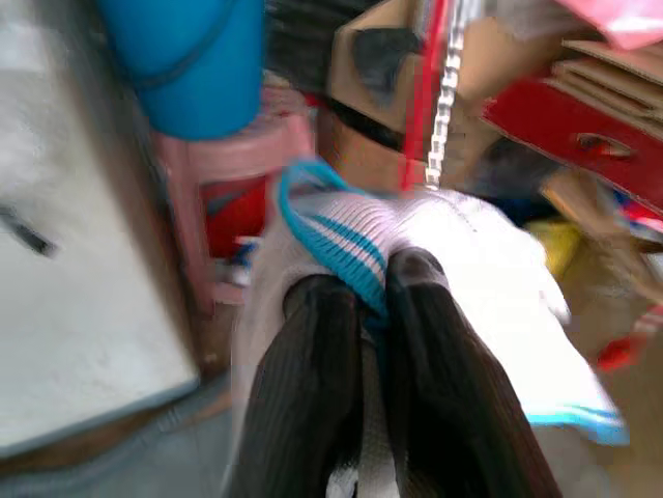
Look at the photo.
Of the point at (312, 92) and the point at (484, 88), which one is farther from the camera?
The point at (312, 92)
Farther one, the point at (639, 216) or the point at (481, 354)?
The point at (639, 216)
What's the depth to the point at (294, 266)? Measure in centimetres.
About 8.4 cm
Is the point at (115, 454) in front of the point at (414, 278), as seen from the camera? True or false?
False
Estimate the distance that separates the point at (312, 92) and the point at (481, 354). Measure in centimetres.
About 80.9 cm
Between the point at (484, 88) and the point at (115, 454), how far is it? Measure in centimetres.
About 90.0 cm
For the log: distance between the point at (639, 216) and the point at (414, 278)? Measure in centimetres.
About 43.5 cm
